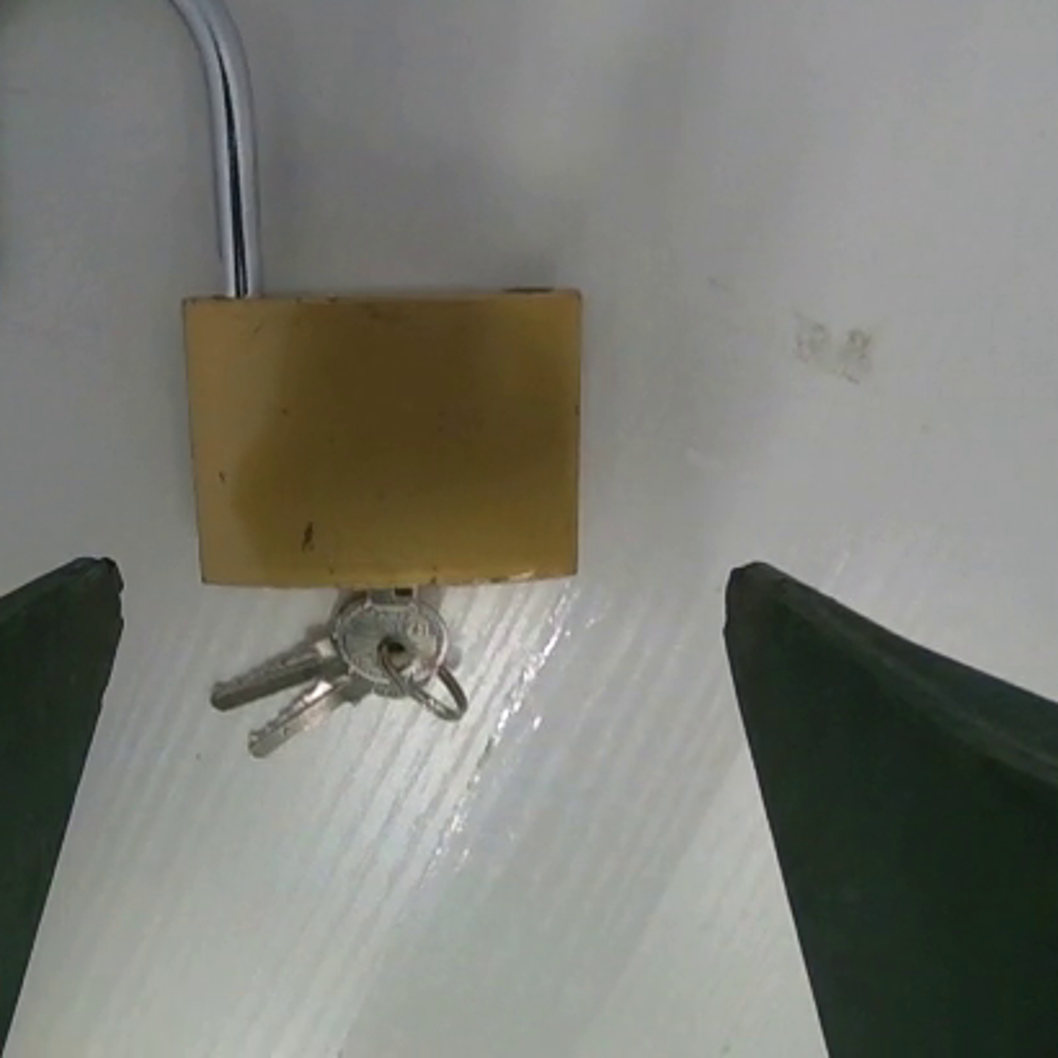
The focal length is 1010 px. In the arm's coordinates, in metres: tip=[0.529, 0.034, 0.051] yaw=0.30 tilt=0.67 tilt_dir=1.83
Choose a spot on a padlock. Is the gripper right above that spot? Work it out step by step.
Padlock: at (380, 439)
Spot straight below the gripper: (414, 533)
Error right in the picture ≈ -0.005 m
Error up in the picture ≈ 0.016 m
Picture right, in the arm's axes = (cos(yaw), sin(yaw)) = (cos(0.30), sin(0.30)) = (0.955, 0.296)
Picture up, in the arm's axes = (-sin(yaw), cos(yaw)) = (-0.296, 0.955)
Move = error right * picture right + error up * picture up = -0.005 * (0.955, 0.296) + 0.016 * (-0.296, 0.955) = (-0.010, 0.014) m
Goal = tip + move = (0.529, 0.034) + (-0.010, 0.014) = (0.519, 0.048) m
Length of the move = sqrt((-0.010)^2 + 0.014^2) = 0.017 m
Lined up (within 0.02 m)? 0.017 < 0.02, so yes
